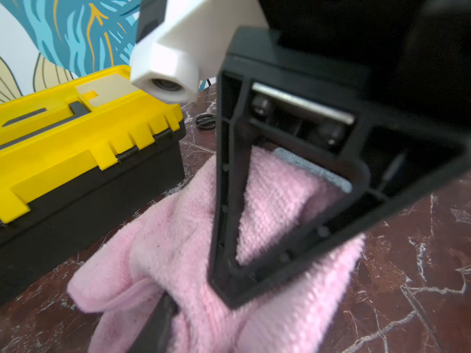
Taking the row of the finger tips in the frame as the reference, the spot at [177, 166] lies above it.
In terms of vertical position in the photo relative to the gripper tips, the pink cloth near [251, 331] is further down.
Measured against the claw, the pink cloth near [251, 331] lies right.
